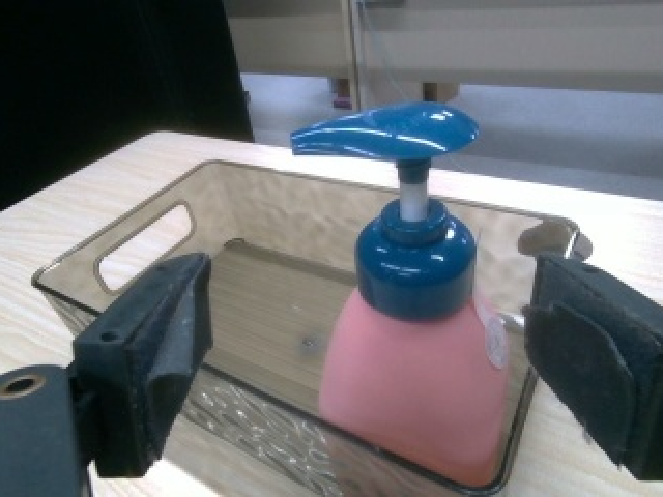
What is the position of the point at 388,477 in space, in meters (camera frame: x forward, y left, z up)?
(0.161, -0.020, -0.082)

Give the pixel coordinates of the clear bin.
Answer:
(137, 243)

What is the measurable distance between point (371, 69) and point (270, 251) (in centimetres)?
152.7

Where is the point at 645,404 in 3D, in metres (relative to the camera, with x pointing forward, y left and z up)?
(0.069, -0.048, -0.024)

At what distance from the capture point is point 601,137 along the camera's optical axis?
6.013 feet

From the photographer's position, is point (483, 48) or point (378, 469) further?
point (483, 48)

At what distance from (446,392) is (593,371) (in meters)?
0.067

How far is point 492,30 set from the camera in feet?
4.736

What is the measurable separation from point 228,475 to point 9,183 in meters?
1.059

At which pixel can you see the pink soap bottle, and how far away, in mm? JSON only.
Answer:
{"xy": [417, 382], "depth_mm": 141}

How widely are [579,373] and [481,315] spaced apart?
0.065 m

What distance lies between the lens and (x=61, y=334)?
0.328 metres

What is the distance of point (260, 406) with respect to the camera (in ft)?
0.584

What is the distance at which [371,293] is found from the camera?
143mm

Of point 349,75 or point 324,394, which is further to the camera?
point 349,75

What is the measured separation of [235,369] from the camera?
28.2 cm

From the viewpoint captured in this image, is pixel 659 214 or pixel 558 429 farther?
pixel 659 214

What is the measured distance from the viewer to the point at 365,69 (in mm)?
1733

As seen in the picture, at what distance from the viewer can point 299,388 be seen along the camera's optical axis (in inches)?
10.45
